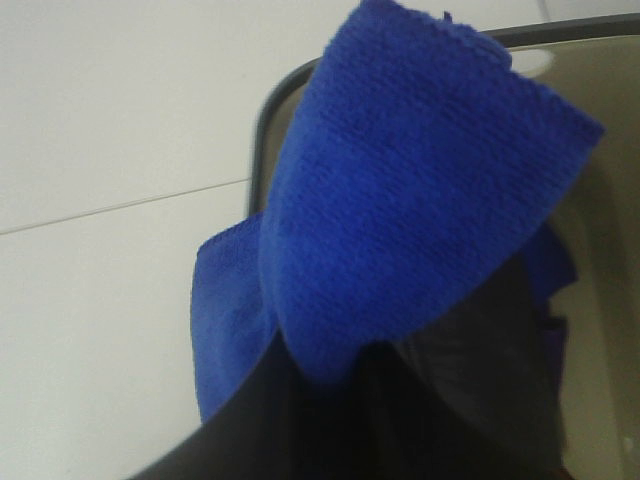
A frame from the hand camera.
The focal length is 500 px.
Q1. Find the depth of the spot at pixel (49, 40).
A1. The spot at pixel (49, 40) sits about 63.4 centimeters away.

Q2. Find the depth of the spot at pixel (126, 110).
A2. The spot at pixel (126, 110) sits about 57.8 centimeters away.

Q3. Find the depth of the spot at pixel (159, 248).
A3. The spot at pixel (159, 248) sits about 51.9 centimeters away.

